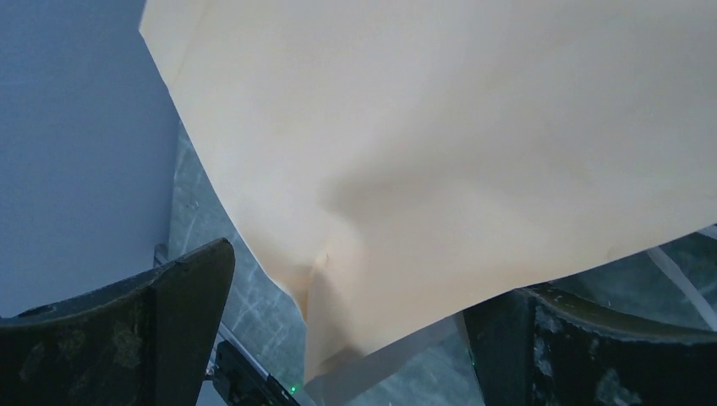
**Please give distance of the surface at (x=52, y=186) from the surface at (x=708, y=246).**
55.2 cm.

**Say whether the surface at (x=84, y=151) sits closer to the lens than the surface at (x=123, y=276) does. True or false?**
True.

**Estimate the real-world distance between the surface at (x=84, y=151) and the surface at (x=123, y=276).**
19.2 cm.

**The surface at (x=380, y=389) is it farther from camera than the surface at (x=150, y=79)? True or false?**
False.

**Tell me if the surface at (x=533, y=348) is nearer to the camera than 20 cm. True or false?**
True.

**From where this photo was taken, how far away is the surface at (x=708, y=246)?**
15.4 cm.

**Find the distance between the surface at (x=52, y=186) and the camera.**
40.4 cm.

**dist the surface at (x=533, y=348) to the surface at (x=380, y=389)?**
23.0 cm.

